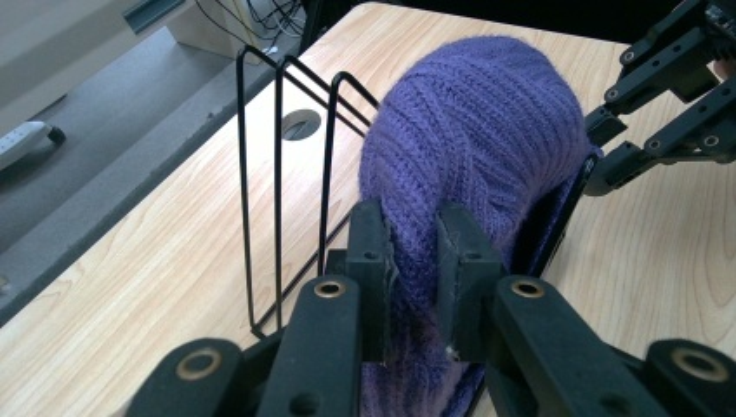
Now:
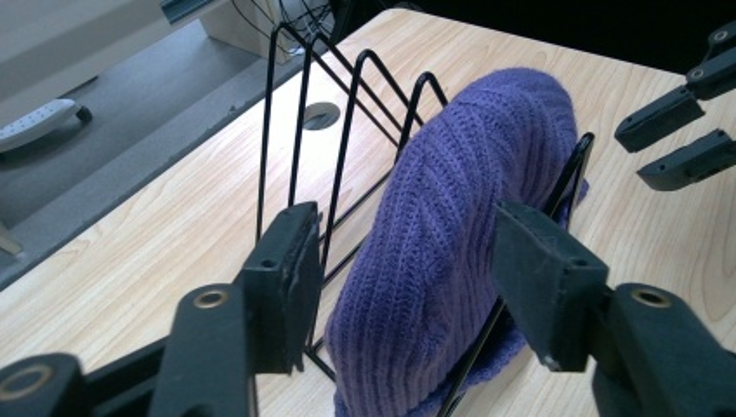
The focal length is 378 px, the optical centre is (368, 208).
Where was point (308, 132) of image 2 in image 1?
[288, 144]
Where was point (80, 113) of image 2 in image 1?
[52, 135]
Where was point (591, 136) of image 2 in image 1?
moved
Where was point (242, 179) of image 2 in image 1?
[226, 200]
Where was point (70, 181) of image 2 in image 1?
[50, 206]
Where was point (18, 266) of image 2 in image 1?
[4, 300]
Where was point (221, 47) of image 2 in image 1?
[192, 53]
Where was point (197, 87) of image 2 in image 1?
[171, 96]
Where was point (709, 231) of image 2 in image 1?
[707, 213]
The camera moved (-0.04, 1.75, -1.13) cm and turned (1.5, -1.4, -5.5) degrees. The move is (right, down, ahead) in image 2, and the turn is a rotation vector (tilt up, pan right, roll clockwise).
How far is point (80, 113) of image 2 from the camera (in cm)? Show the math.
In image 1: (52, 135)
Lens distortion: small
With the camera's turn undone = (52, 135) rotated by (-1.5, 1.4, 5.5) degrees = (77, 118)
Shift in y = 118 - 113 = 5 px, too small to triangulate
Estimated depth ≈ 146.9 cm
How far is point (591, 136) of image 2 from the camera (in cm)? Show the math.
In image 1: it moved, so can't triangulate
Estimated depth ≈ 11.9 cm
